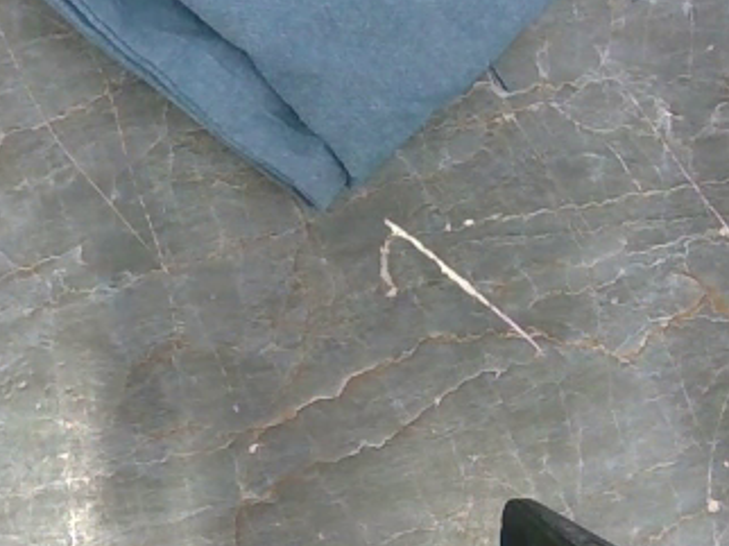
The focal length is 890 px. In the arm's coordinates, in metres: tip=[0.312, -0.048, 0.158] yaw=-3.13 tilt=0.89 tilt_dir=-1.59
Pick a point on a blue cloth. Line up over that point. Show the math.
Blue cloth: pixel (313, 5)
Spot straight below the gripper: (224, 464)
Offset right in the image ≈ 0.026 m
Offset up in the image ≈ 0.136 m
Image right, in the arm's axes = (cos(yaw), sin(yaw)) = (cos(-3.13), sin(-3.13)) = (-1.000, -0.012)
Image up, in the arm's axes = (-sin(yaw), cos(yaw)) = (0.012, -1.000)
Move = offset right · image right + offset up · image up = 0.026 · (-1.000, -0.012) + 0.136 · (0.012, -1.000) = (-0.024, -0.136) m
New position = tip + move = (0.312, -0.048) + (-0.024, -0.136) = (0.288, -0.184) m
Length of the move = √((-0.024)² + (-0.136)²) = 0.138 m
Lined up before moving (within 0.02 m)? 0.138 ≥ 0.02, so no
